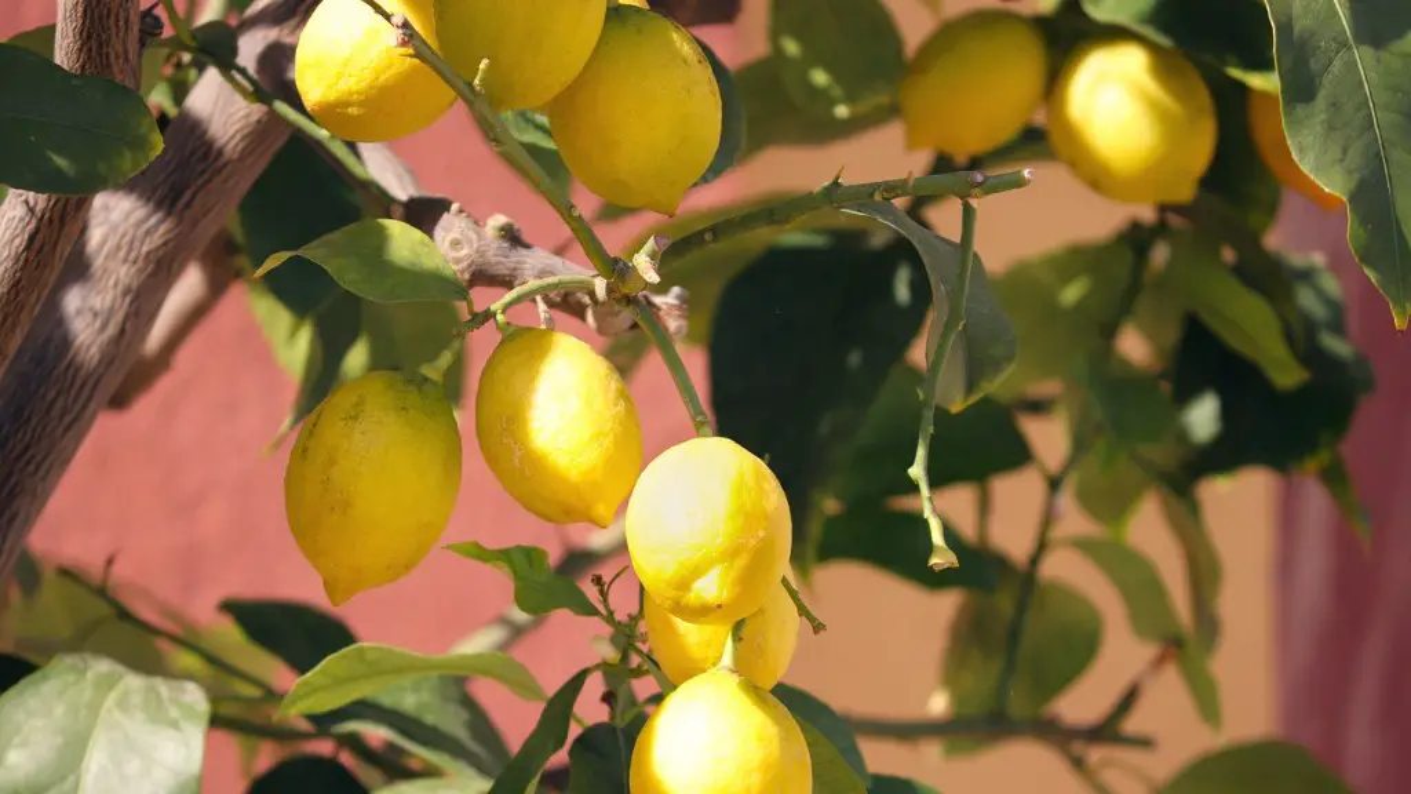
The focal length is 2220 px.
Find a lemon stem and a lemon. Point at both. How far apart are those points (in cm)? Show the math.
Lemon stem: at (929, 394), depth ≈ 73.5 cm
Lemon: at (371, 479), depth ≈ 71.1 cm
Difference across the image ≈ 18.3 cm
Depth difference = 73.5 − 71.1 = 2.4 cm
Straight-line distance = √(difference across the image² + depth difference²) = √(18.3² + 2.4²) = 18.5 cm
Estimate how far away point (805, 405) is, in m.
1.049
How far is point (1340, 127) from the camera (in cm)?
79.0
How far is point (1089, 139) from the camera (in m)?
1.011
